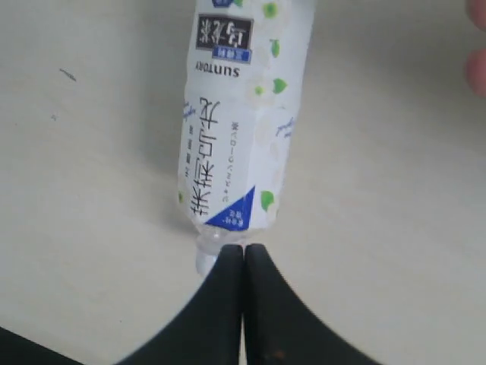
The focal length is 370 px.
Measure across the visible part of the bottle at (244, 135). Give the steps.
Physical span ≈ 5.8 cm
Edge pixels: (183, 126), (289, 142)
Apparent span = √((289 − 183)² + (142 − 126)²) = 107 px
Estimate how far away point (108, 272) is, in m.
0.286
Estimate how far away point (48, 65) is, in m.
0.261
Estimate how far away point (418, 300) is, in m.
0.253
